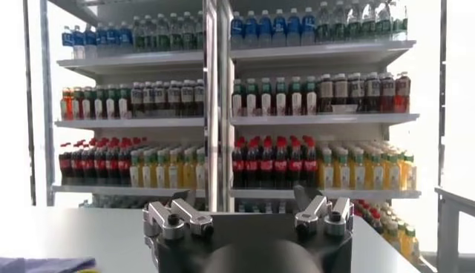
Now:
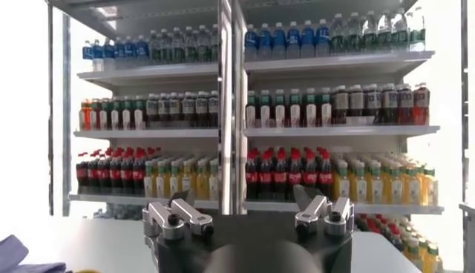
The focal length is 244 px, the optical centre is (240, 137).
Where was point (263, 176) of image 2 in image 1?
[249, 165]
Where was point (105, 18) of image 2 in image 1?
[86, 3]
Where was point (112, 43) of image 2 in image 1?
[93, 29]
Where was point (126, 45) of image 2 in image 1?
[108, 32]
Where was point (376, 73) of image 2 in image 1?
[360, 62]
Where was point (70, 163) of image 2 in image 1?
[53, 154]
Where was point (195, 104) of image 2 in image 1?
[181, 93]
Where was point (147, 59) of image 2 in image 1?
[130, 47]
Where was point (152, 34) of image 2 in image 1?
[135, 20]
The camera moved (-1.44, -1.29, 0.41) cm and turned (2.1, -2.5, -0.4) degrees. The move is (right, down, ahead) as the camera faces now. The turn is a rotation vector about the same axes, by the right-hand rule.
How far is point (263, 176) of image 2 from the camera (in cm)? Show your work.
In image 1: (249, 165)
Lens distortion: small
With the camera's turn undone = (249, 165) rotated by (-2.1, 2.5, 0.4) degrees = (260, 174)
Parallax in x = 260 - 263 = -3 px, too small to triangulate
Depth ≈ 117.3 cm
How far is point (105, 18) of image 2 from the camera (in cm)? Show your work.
In image 1: (86, 3)
Lens distortion: small
With the camera's turn undone = (86, 3) rotated by (-2.1, 2.5, 0.4) degrees = (104, 17)
Parallax in x = 104 - 105 = -1 px, too small to triangulate
Depth ≈ 154.8 cm
